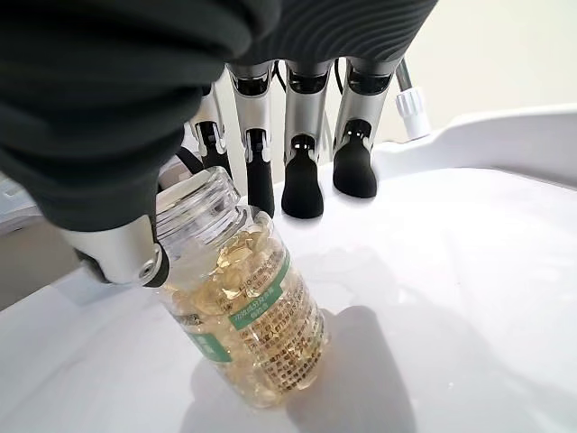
Judge whether point (x=219, y=219) lies more than 0.041m away from the camera.
Answer:
Yes.
Determine the distance from point (x=184, y=199) to the capsule bottle at (x=248, y=311). In metres, please. Roughly is fine. Just the number. Write absent for anything that's not in the picture.
Answer:
0.04
How far is point (x=246, y=268) from where the picture was taken, in metres? Roughly is fine. Just the number.
Answer:
0.09
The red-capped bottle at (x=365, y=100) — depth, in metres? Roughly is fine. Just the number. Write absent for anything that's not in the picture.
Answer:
absent
